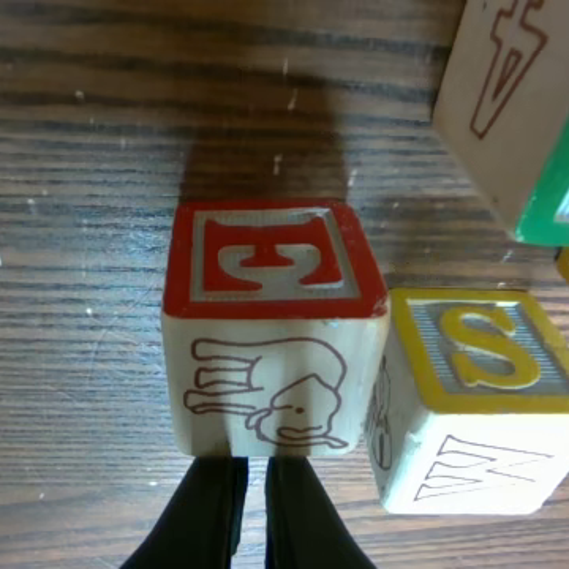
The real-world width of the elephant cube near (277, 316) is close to 1 inch.
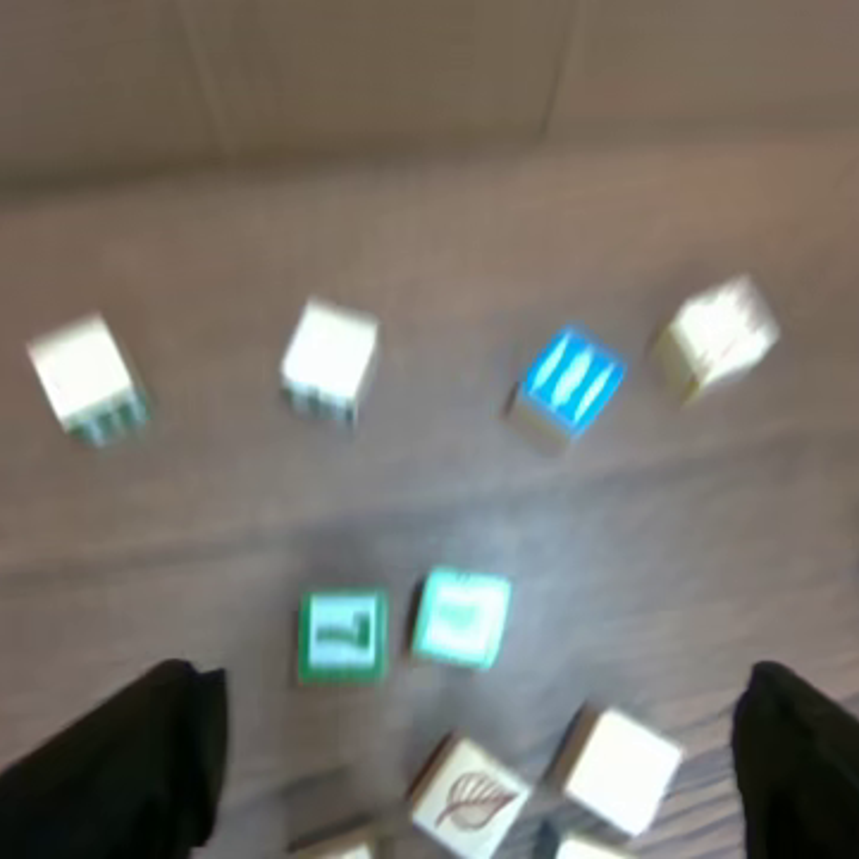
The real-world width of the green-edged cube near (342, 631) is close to 1 inch.
